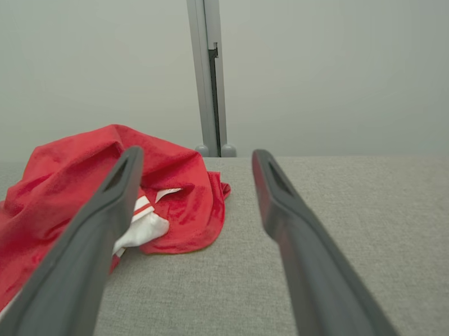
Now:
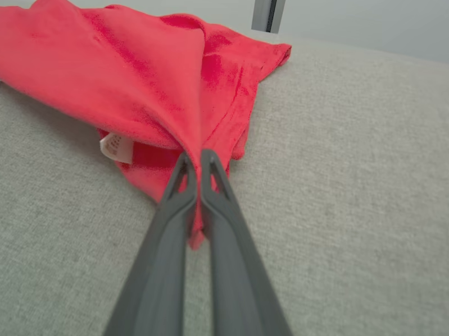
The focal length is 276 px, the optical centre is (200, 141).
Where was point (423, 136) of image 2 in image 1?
[349, 249]
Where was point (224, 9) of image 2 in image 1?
[176, 131]
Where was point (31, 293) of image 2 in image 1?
out of view
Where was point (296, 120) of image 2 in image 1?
[242, 260]
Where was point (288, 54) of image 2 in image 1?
[227, 189]
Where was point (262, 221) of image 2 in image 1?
out of view
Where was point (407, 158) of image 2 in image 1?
hidden
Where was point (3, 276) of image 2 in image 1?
out of view
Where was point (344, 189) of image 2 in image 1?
[290, 330]
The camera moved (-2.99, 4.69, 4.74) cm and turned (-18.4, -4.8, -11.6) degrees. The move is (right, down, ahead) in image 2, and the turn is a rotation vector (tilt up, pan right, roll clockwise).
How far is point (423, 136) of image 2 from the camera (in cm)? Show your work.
In image 1: (349, 249)
Lens distortion: too large to triangulate
Depth by eye ~ 20.2 cm
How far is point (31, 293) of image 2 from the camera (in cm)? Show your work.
In image 1: out of view, so can't triangulate
Depth by eye ~ 12.7 cm
